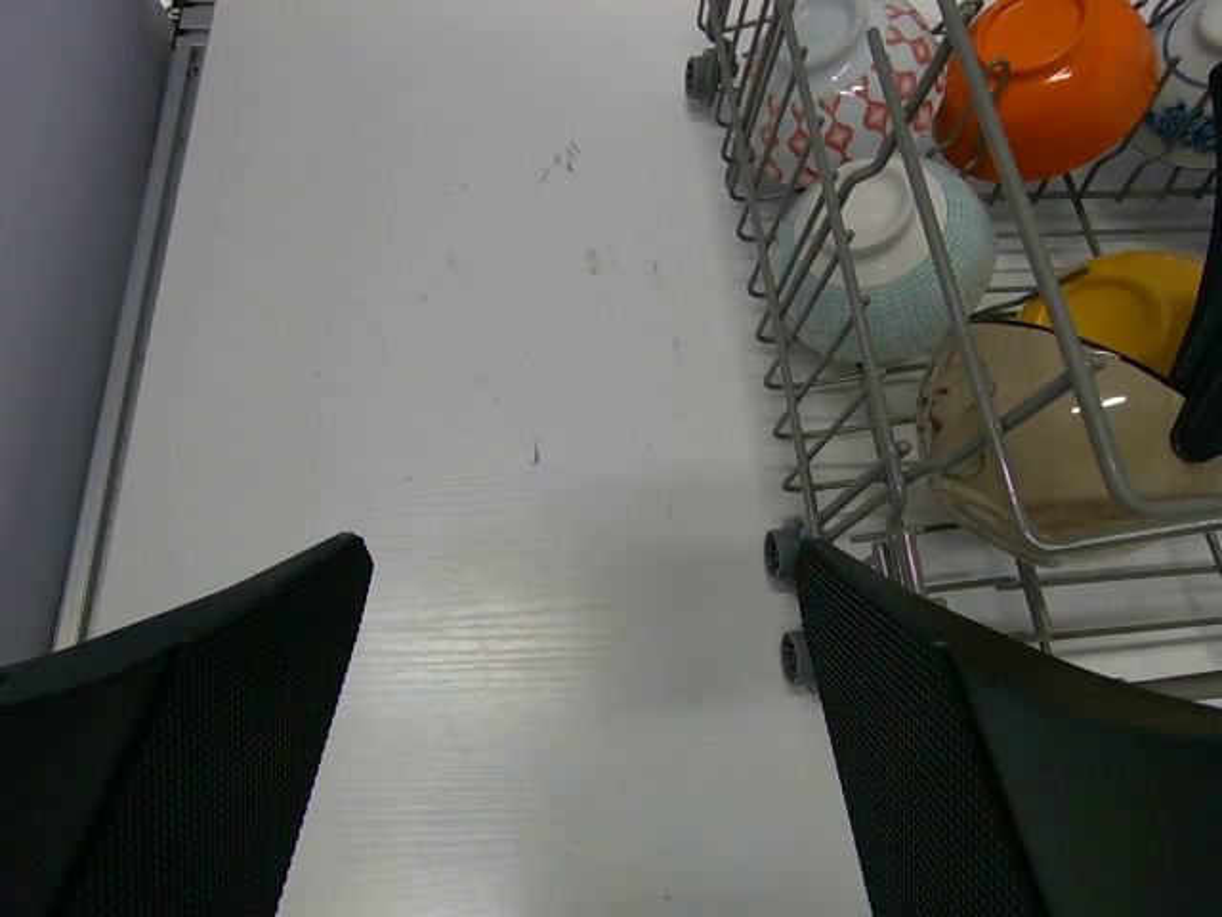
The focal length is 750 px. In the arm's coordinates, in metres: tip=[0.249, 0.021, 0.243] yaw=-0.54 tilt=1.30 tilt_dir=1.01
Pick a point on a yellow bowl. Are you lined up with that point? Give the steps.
Yellow bowl: at (1131, 306)
Going straight down, the gripper lands at: (564, 694)
Error right in the image ≈ 0.249 m
Error up in the image ≈ 0.160 m
Image right, in the arm's axes = (cos(yaw), sin(yaw)) = (cos(-0.54), sin(-0.54)) = (0.858, -0.514)
Image up, in the arm's axes = (-sin(yaw), cos(yaw)) = (0.514, 0.858)
Move = error right × image right + error up × image up = 0.249 × (0.858, -0.514) + 0.160 × (0.514, 0.858) = (0.296, 0.009) m
Target = tip + move = (0.249, 0.021) + (0.296, 0.009) = (0.545, 0.030) m
Distance to move = √(0.296² + 0.009²) = 0.296 m
Lined up (within 0.02 m)? 0.296 ≥ 0.02, so no
